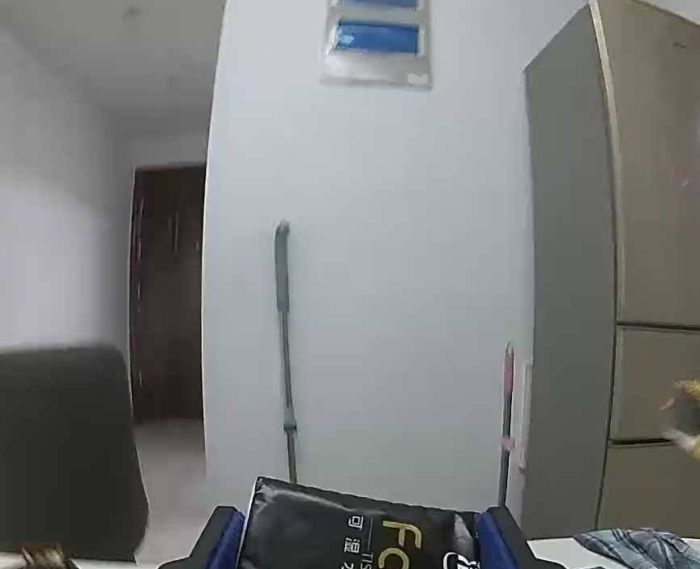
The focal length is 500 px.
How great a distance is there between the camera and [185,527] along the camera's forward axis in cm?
211.5

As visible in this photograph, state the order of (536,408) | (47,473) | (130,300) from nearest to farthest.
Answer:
1. (47,473)
2. (536,408)
3. (130,300)

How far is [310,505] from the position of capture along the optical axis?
0.11 m

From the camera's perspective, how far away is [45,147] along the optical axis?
2.47 metres

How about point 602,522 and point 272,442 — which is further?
point 272,442

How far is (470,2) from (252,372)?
1.39m

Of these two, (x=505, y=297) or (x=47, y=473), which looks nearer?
(x=47, y=473)

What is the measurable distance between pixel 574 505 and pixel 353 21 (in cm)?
152.7

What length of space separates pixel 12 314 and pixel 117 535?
179.1cm

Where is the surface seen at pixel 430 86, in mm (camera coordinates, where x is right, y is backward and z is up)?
(239, -1441, 620)

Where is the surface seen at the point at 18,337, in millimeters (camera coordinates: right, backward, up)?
(-1761, -2218, -191)

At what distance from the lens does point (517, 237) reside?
4.683 ft

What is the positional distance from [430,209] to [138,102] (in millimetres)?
2850

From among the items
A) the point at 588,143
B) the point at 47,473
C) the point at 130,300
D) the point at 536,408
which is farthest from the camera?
the point at 130,300

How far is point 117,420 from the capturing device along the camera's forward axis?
0.93m

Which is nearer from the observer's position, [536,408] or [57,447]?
[57,447]

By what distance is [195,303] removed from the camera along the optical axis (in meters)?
3.89

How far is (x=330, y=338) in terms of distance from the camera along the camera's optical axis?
1.38m

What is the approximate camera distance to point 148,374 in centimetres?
385.5

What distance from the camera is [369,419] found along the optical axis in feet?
4.48

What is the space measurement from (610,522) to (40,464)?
1.24 m

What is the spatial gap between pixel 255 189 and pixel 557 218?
0.83m

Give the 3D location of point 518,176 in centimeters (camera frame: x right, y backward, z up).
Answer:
(50.5, -143.9, 34.5)
